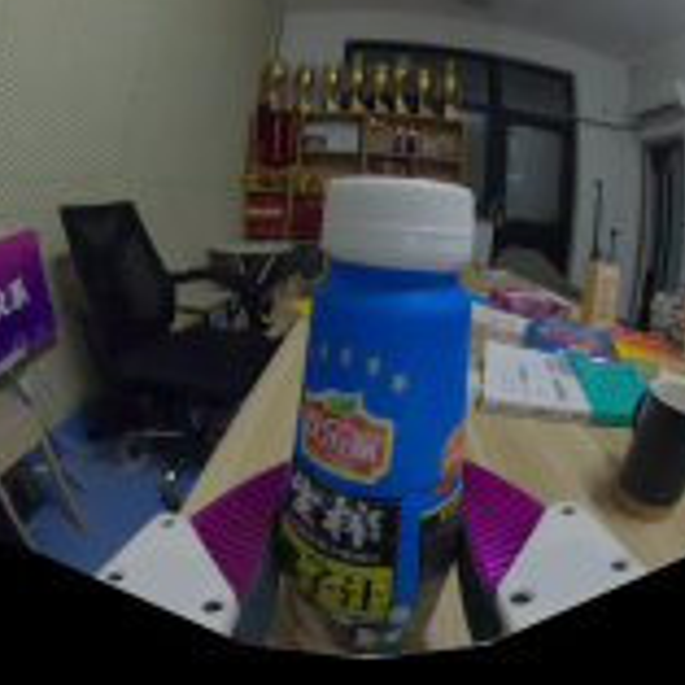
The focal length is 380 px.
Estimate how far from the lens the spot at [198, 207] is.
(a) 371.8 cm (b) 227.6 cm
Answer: b
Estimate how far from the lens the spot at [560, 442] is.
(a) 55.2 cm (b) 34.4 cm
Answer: b
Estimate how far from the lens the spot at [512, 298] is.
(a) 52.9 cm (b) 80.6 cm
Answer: b
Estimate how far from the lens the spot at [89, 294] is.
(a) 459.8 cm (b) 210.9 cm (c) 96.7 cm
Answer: c
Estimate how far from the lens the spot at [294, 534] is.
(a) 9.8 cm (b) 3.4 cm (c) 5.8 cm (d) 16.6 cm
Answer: a
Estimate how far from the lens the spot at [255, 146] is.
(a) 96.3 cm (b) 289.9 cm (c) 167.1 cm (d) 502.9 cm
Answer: b
